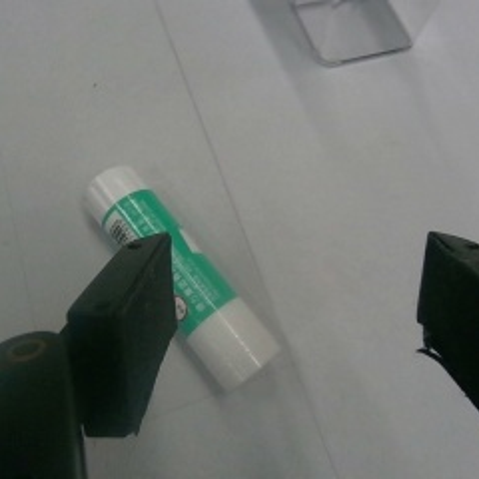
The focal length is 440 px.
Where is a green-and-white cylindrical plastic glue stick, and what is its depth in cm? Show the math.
Pixel: (232, 342)
Edge pixels: (98, 175), (255, 372)
Size in pixels = √((255 − 98)² + (372 − 175)²) = 252 px
Real size ≈ 9.5 cm
Distance from the camera = focal length × real size / size in pixels = 440 × 9.5 / 252 = 16.6 cm
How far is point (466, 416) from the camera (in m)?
0.18
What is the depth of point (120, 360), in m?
0.07
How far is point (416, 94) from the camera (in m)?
0.23
